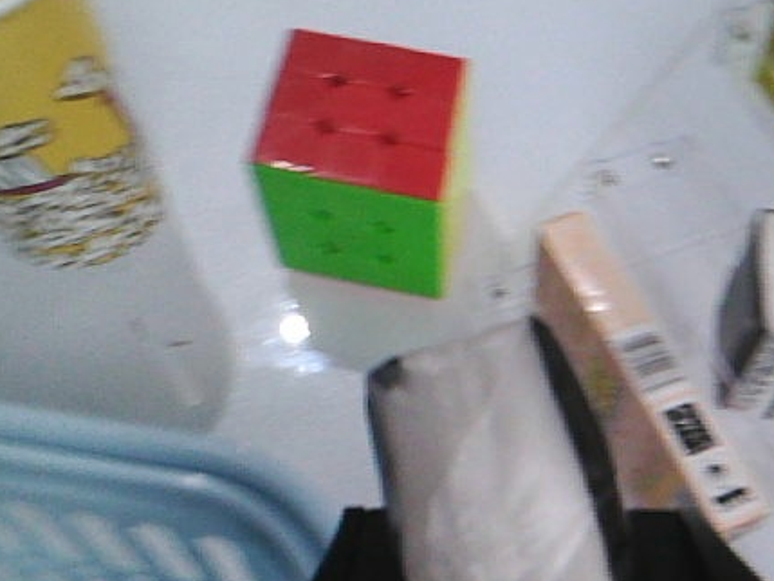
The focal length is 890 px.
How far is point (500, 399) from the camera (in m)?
0.102
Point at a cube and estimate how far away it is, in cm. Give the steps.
Position in the image: (359, 141)
Edges: (338, 277), (385, 43)
Span in pixels = sqrt((385 - 338)**2 + (277 - 43)**2) = 239 px
Actual span ~ 12.0 cm
Depth = focal length * actual span / span in pixels = 890 * 12.0 / 239 = 44.7 cm
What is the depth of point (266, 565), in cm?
26.2
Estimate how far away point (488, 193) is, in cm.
51.1
